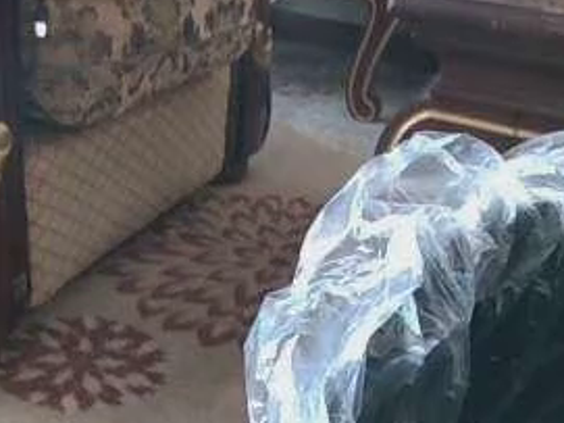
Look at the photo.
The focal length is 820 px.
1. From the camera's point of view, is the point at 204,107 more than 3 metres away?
No
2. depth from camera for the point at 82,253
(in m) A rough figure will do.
The camera sees the point at 82,253 at a depth of 1.13 metres.
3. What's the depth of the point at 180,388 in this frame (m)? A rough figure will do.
The camera is separated from the point at 180,388 by 1.00 metres.
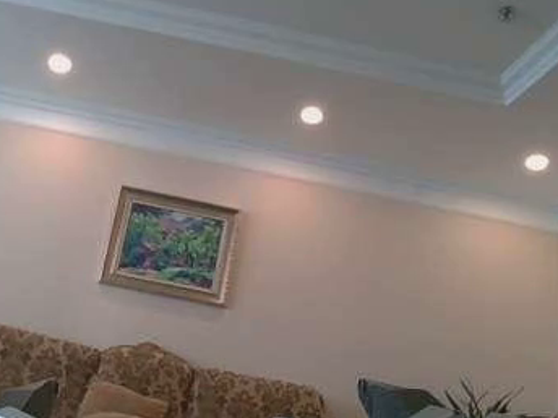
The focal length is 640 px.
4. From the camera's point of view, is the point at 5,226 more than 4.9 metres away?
No
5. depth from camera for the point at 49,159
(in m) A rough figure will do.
The camera sees the point at 49,159 at a depth of 3.93 metres.
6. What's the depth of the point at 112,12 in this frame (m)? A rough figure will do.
The camera is separated from the point at 112,12 by 3.23 metres.
